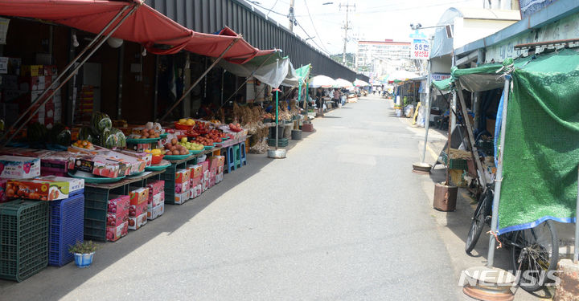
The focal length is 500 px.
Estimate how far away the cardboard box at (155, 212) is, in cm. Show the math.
Opposite edges: (152, 205), (152, 220)
Real span: about 23.6 cm
Apparent span = 220 - 205 = 15 px
Distance from the camera = focal length * real span / apparent span = 500 * 23.6 / 15 = 786.7 cm
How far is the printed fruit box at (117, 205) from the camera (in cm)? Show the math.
Opposite edges: (107, 204), (129, 204)
Real span: about 29.4 cm
Apparent span = 129 - 107 = 22 px
Distance from the camera = focal length * real span / apparent span = 500 * 29.4 / 22 = 668.2 cm
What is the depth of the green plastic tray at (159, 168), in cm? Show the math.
Opposite edges: (144, 168), (170, 166)
Real span: about 38.9 cm
Apparent span = sqrt((170 - 144)^2 + (168 - 166)^2) = 26 px
Distance from the camera = focal length * real span / apparent span = 500 * 38.9 / 26 = 748.1 cm
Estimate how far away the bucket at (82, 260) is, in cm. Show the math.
Opposite edges: (73, 255), (94, 255)
Real span: about 22.9 cm
Apparent span = 94 - 73 = 21 px
Distance from the camera = focal length * real span / apparent span = 500 * 22.9 / 21 = 545.2 cm
